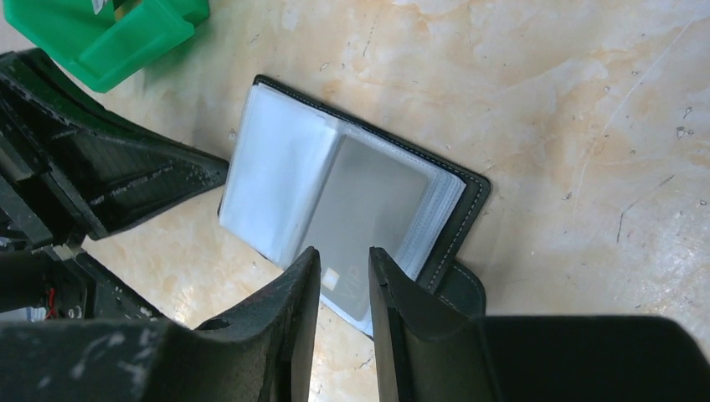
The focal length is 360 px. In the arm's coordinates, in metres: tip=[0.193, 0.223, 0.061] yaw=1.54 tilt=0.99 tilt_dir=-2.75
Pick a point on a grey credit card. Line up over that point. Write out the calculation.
Grey credit card: pixel (368, 203)
Going straight down, the gripper lands at: (395, 242)
Offset right in the image ~ -0.009 m
Offset up in the image ~ 0.021 m
Image right, in the arm's axes = (cos(yaw), sin(yaw)) = (cos(1.54), sin(1.54)) = (0.031, 1.000)
Image up, in the arm's axes = (-sin(yaw), cos(yaw)) = (-1.000, 0.031)
Move = offset right * image right + offset up * image up = -0.009 * (0.031, 1.000) + 0.021 * (-1.000, 0.031) = (-0.021, -0.008) m
Goal = tip + move = (0.193, 0.223) + (-0.021, -0.008) = (0.172, 0.215) m
Length of the move = sqrt((-0.021)**2 + (-0.008)**2) = 0.022 m
Lined up before moving (within 0.02 m)? 0.022 >= 0.02, so no
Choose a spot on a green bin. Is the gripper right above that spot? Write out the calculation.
Green bin: pixel (102, 46)
Going straight down, the gripper lands at: (395, 242)
Offset right in the image ~ -0.199 m
Offset up in the image ~ 0.128 m
Image right, in the arm's axes = (cos(yaw), sin(yaw)) = (cos(1.54), sin(1.54)) = (0.031, 1.000)
Image up, in the arm's axes = (-sin(yaw), cos(yaw)) = (-1.000, 0.031)
Move = offset right * image right + offset up * image up = -0.199 * (0.031, 1.000) + 0.128 * (-1.000, 0.031) = (-0.134, -0.195) m
Goal = tip + move = (0.193, 0.223) + (-0.134, -0.195) = (0.059, 0.028) m
Length of the move = sqrt((-0.134)**2 + (-0.195)**2) = 0.237 m
Lined up (within 0.02 m)? 0.237 >= 0.02, so no
